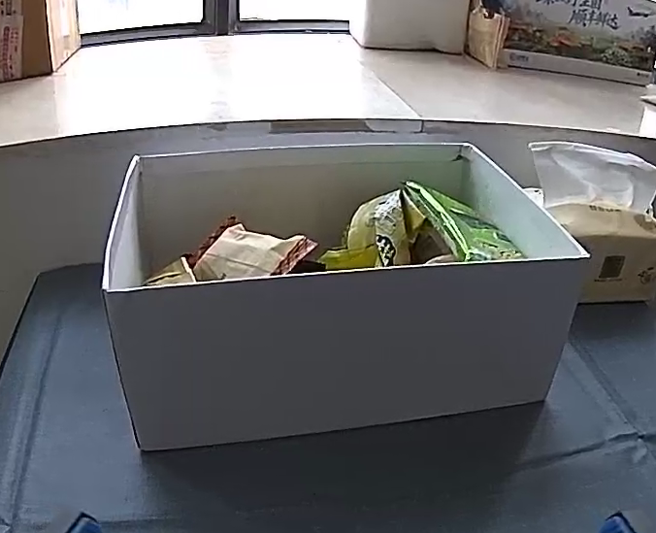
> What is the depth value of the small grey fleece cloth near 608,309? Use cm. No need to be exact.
Small grey fleece cloth not visible
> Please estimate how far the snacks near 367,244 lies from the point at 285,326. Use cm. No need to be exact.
14 centimeters
